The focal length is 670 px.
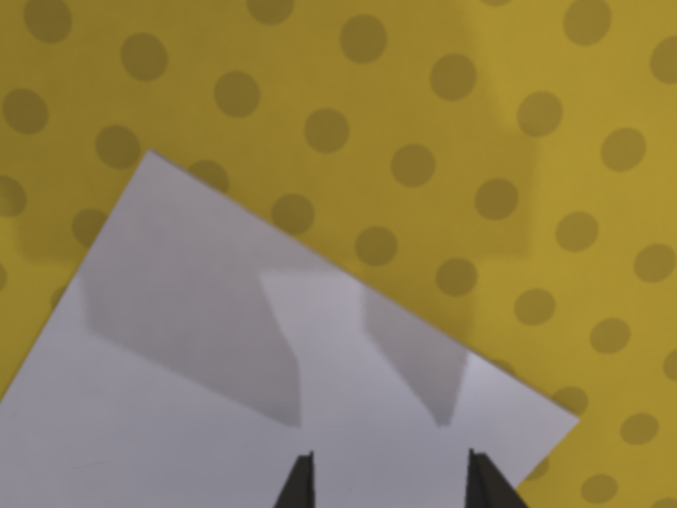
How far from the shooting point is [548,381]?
14.9cm

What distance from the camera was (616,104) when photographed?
0.418ft

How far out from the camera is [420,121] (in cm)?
12.9

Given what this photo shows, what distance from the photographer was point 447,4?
0.397 feet

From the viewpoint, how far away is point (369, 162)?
0.432ft

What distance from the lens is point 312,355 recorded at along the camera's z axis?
145 millimetres

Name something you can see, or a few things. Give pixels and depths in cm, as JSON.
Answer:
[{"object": "tile", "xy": [227, 401], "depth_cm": 14.9}]

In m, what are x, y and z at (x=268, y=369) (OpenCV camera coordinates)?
(-0.015, 0.025, 0.146)

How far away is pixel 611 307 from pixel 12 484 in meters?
0.14

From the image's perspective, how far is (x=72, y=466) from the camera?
15.5cm

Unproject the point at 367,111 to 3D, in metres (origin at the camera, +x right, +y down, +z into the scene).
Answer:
(0.006, -0.027, 0.128)

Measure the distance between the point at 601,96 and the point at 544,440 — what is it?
0.08 m

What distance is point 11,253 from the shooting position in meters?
0.14

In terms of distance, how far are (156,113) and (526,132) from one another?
0.07m
